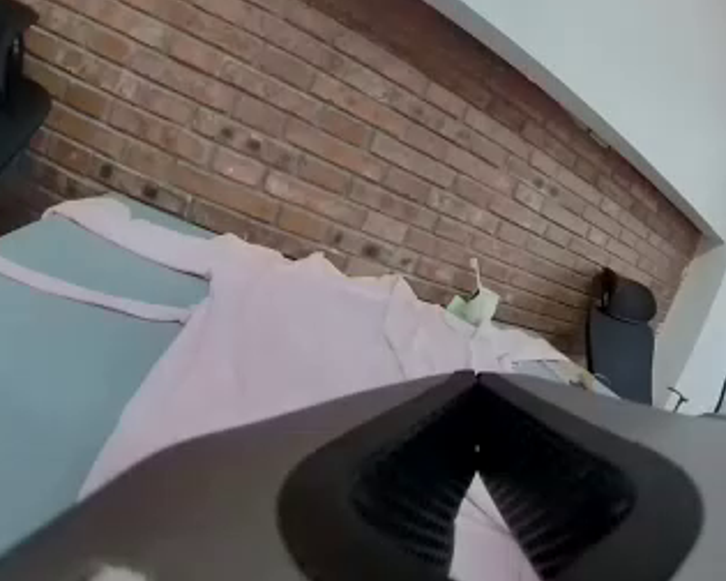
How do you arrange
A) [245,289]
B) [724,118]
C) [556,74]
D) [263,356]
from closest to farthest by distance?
[263,356]
[245,289]
[556,74]
[724,118]

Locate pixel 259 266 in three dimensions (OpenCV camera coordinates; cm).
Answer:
(-19.2, -4.1, 66.7)

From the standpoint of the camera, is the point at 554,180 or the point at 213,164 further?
the point at 554,180

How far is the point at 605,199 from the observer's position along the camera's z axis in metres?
0.96

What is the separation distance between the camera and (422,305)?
0.85 metres

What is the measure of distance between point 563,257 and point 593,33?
70.1 centimetres

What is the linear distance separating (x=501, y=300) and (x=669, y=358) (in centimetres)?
108.5

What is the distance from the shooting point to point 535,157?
84.5 cm

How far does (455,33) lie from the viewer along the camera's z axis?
67.1cm

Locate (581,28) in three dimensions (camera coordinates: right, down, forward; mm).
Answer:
(511, -639, 577)

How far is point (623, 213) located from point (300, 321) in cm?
115.4

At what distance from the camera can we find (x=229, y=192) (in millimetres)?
746

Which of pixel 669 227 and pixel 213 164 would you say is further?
pixel 669 227

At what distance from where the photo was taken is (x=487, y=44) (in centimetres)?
65.0

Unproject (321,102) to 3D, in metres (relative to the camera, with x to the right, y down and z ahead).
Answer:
(-0.108, -0.399, 0.702)

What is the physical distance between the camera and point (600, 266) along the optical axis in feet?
3.49

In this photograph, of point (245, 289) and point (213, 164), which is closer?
point (245, 289)

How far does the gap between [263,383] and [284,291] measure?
250mm

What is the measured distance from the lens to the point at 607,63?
2.050 feet

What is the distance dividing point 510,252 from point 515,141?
32.7 centimetres

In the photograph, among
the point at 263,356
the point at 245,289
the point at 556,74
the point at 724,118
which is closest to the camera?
the point at 263,356

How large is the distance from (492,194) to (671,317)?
4.214 feet

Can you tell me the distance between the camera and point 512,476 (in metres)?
0.10
